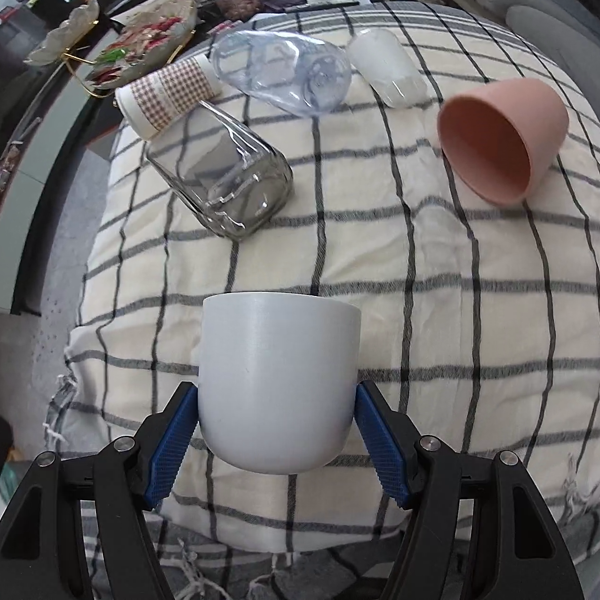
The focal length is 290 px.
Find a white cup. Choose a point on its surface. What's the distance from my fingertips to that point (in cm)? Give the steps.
Where the fingertips would meet: at (278, 392), depth ≈ 12.9 cm
White cup: at (278, 379), depth ≈ 9.1 cm
Ahead = object depth - fingertip depth = 9.1 - 12.9 = -3.8 cm
Right of the fingertips ≈ -0.1 cm
Down from the fingertips ≈ -1.5 cm
Total distance = √(ahead² + right² + down²) = √((-3.8)² + (-0.1)² + (-1.5)²) = 4.1 cm
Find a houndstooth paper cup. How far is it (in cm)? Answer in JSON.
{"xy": [169, 97], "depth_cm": 19.9}
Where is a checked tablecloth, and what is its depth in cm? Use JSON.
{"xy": [437, 271], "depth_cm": 14.8}
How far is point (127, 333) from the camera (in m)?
0.215
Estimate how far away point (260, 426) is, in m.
0.090
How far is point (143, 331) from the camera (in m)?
0.211
